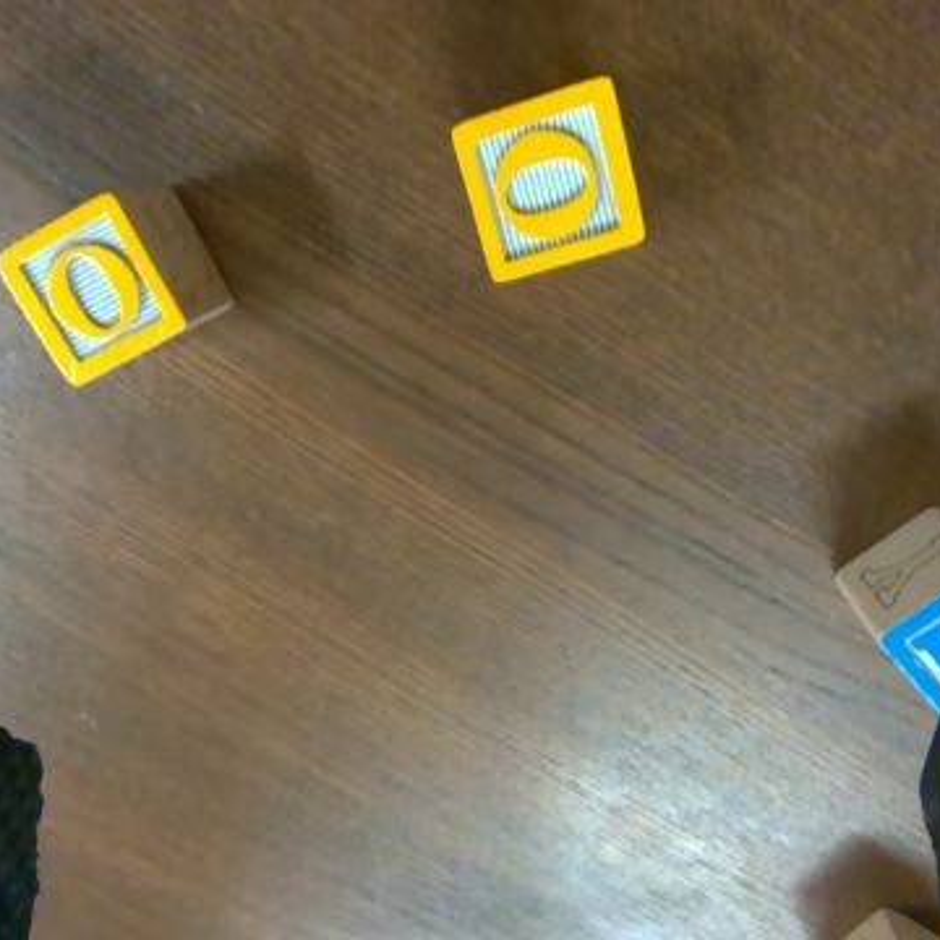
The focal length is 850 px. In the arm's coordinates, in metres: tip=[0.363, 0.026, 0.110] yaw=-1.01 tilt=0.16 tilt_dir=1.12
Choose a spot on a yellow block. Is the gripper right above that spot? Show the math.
Yellow block: pixel (549, 178)
Spot straight below the gripper: (493, 454)
Gap right in the picture ≈ 0.011 m
Gap up in the picture ≈ 0.064 m
Picture right, in the arm's axes = (cos(yaw), sin(yaw)) = (cos(-1.01), sin(-1.01)) = (0.532, -0.847)
Picture up, in the arm's axes = (-sin(yaw), cos(yaw)) = (0.847, 0.532)
Move = gap right × picture right + gap up × picture up = 0.011 × (0.532, -0.847) + 0.064 × (0.847, 0.532) = (0.060, 0.025) m
New position = tip + move = (0.363, 0.026) + (0.060, 0.025) = (0.423, 0.051) m
Length of the move = √(0.060² + 0.025²) = 0.065 m
Lined up (within 0.02 m)? 0.065 ≥ 0.02, so no
